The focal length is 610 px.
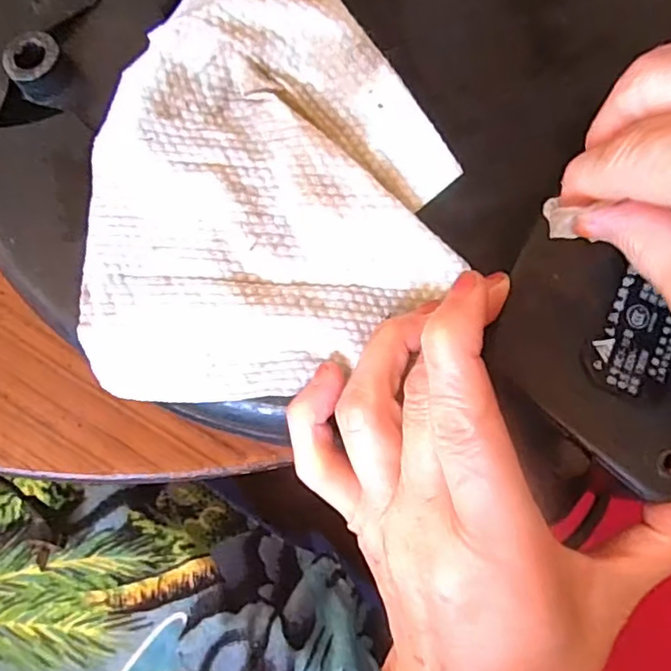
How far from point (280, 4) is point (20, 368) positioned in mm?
235

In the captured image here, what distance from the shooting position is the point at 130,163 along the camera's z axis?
230mm

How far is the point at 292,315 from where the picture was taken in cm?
21.8

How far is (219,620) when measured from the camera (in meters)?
0.553

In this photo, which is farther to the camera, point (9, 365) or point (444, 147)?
point (9, 365)

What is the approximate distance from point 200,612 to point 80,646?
11.0 centimetres

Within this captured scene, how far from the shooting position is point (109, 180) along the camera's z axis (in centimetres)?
23.4

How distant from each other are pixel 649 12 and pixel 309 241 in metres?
0.169

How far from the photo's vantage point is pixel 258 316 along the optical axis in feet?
0.718

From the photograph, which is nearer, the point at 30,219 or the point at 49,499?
the point at 30,219

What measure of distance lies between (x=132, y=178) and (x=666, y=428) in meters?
0.209

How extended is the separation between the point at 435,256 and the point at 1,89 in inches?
7.52

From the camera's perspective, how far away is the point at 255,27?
225 millimetres

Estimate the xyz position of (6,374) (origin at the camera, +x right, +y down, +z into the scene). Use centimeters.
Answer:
(-18.1, 2.1, 33.4)

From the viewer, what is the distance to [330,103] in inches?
9.19

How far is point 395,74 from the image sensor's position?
0.225 metres

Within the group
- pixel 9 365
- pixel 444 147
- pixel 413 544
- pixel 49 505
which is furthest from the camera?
pixel 49 505

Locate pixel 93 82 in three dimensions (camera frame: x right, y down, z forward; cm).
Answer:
(-10.2, -10.7, 25.7)

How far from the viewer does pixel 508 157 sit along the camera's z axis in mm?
229

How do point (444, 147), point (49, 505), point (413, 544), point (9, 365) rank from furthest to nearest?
1. point (49, 505)
2. point (9, 365)
3. point (444, 147)
4. point (413, 544)

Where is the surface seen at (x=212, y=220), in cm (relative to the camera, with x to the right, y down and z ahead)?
(-4.6, -4.3, 22.8)

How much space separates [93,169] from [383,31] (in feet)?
0.407

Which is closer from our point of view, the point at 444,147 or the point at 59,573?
the point at 444,147
